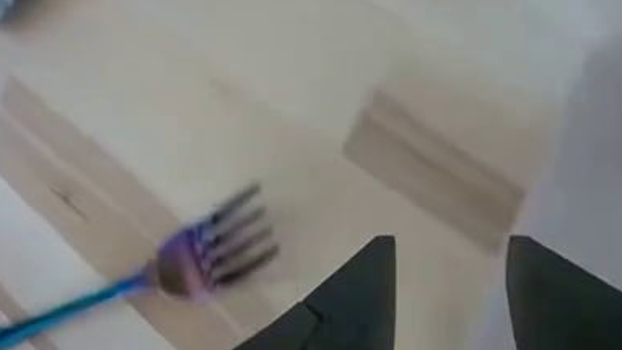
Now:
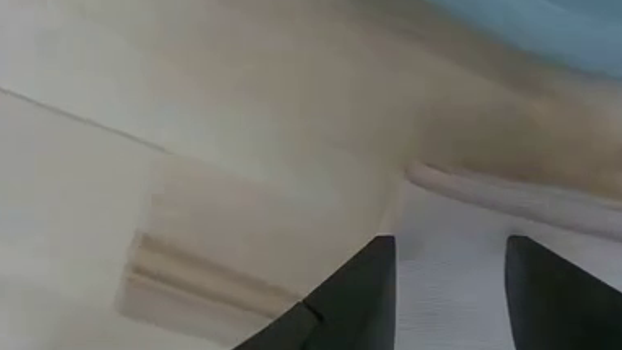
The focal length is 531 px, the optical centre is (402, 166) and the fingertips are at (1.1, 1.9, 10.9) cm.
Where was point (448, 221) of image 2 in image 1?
[617, 109]
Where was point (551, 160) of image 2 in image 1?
out of view
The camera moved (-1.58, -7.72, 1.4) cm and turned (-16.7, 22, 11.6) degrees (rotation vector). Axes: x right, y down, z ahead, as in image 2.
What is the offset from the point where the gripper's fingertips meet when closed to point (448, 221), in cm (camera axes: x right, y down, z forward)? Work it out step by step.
Match in image 1: (617, 109)
Lens distortion: small
Corrected for the turn = (617, 109) rotated by (16.7, -22, -11.6) degrees = (379, -71)
Shift in y = -71 - 221 = -292 px
Pixels from centre = -71 - 166 = -237 px
Depth = (focal length * move down - pixels from centre * move ahead) / shift = (531 * (-7.72) - (-237) * 1.4) / (-292) = (-4099.32 - (-331.8)) / (-292) = -3767.52 / (-292) = 12.9 cm
Right of the camera = (x - centre x) * depth / focal length = (448 - 402) * 12.9 / 531 = 1.1 cm
Down from the camera = (y - centre y) * depth / focal length = (221 - 166) * 12.9 / 531 = 1.3 cm
Offset = (right, down, depth) - fingertips = (1.1, 1.3, 12.9) - (1.1, 1.9, 10.9) = (0.0, -0.6, 2.0) cm
If I closed now, would that point be between the fingertips? no
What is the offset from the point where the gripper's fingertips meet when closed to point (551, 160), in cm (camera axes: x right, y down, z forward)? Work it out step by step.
Match in image 1: out of view, so can't triangulate
Estimated depth: about 12.7 cm
Right of the camera = (x - centre x) * depth / focal length = (551 - 402) * 12.7 / 531 = 3.6 cm
Down from the camera = (y - centre y) * depth / focal length = (160 - 166) * 12.7 / 531 = -0.1 cm
Offset = (right, down, depth) - fingertips = (3.6, -0.1, 12.7) - (1.1, 1.9, 10.9) = (2.5, -2.0, 1.8) cm
If I closed now, would that point be between the fingertips? no
